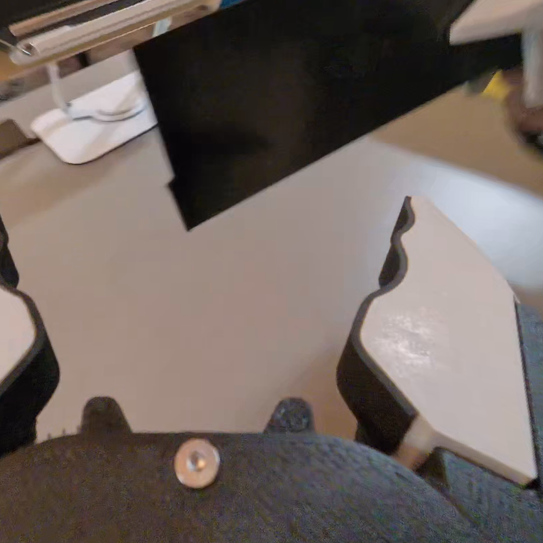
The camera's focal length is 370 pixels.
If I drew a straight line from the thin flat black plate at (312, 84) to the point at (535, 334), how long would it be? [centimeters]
11.3
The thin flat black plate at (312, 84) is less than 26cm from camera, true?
yes
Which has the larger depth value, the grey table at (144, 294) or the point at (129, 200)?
point at (129, 200)
